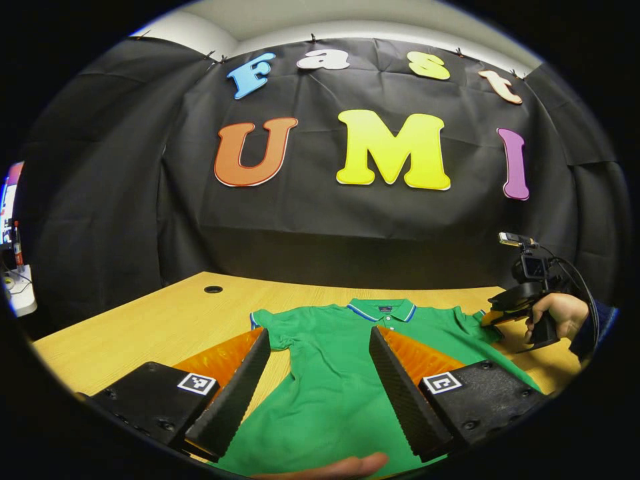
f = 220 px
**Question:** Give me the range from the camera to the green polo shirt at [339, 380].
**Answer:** Around 22.2 centimeters.

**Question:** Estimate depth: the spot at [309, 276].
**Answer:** Around 61.6 centimeters.

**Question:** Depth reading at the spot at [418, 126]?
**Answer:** Around 52.1 centimeters.

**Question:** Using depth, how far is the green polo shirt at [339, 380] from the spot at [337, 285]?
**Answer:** Around 39.3 centimeters.

